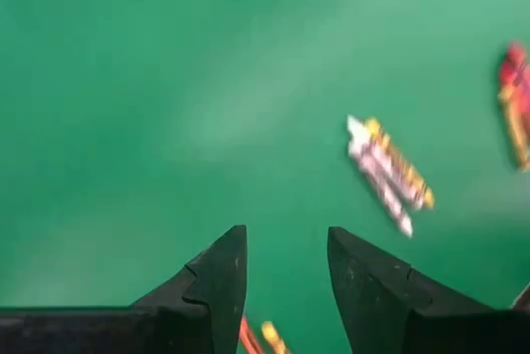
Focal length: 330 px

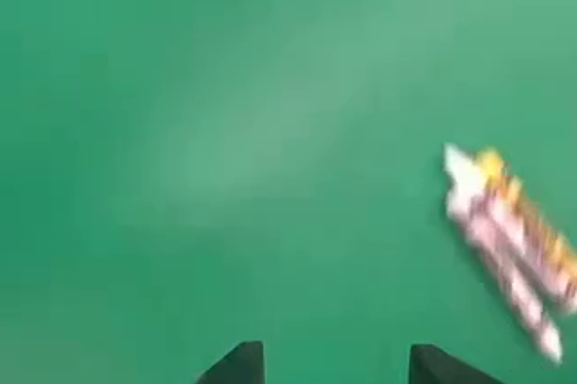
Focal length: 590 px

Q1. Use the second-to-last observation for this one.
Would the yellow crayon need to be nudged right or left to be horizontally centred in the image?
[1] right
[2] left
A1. [2]

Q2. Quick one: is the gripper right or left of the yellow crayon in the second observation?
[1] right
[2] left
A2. [2]

